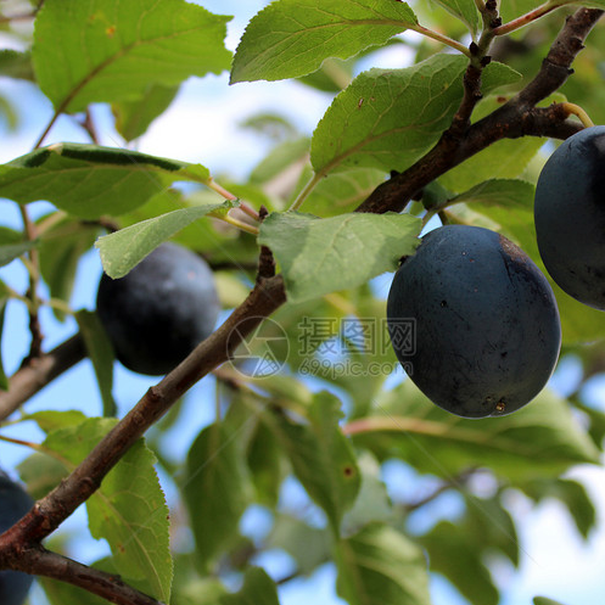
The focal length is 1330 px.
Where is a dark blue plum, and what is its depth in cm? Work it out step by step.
Location: (472, 323)
Opposite edges: (436, 230), (509, 413)
Span in pixels = √((509 − 436)² + (413 − 230)²) = 197 px
Physical span ≈ 3.5 cm
Distance from the camera = focal length × physical span ÷ span in pixels = 1330 × 3.5 ÷ 197 = 23.6 cm
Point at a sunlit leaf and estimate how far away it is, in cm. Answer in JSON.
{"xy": [85, 179], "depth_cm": 28.5}
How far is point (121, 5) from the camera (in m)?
0.30
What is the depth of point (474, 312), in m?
0.24
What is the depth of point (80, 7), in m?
0.30
